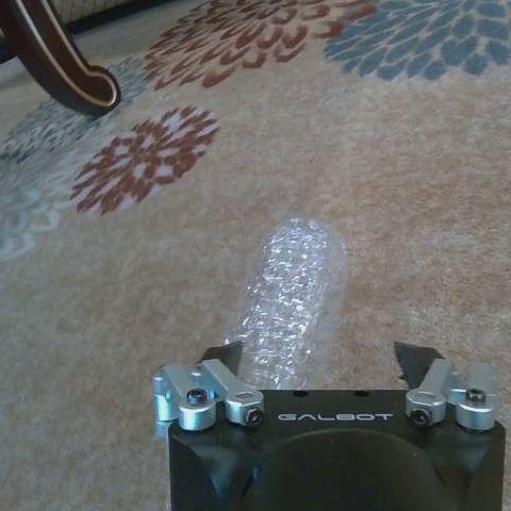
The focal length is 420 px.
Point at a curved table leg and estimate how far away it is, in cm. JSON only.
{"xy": [84, 87], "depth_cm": 67.0}
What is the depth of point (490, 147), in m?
0.341
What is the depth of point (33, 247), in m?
0.471
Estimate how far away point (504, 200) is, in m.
0.303
